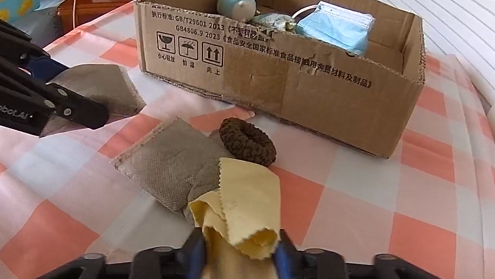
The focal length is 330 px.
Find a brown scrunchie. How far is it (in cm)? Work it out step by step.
Pixel: (247, 143)
Edge pixels: (219, 130), (276, 154)
Size in the image = √((276 - 219)² + (154 - 130)²) = 62 px
True size ≈ 4.4 cm
Depth = focal length · true size / size in the image = 330 · 4.4 / 62 = 23.4 cm
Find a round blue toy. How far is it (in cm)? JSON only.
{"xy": [235, 3], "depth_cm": 34.9}
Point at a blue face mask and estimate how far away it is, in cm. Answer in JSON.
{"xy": [341, 27], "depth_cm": 32.5}
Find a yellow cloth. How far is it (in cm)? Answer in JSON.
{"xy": [237, 217], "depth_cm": 13.0}
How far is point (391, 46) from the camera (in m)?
0.404
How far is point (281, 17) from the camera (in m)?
0.349
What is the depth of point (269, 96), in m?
0.261
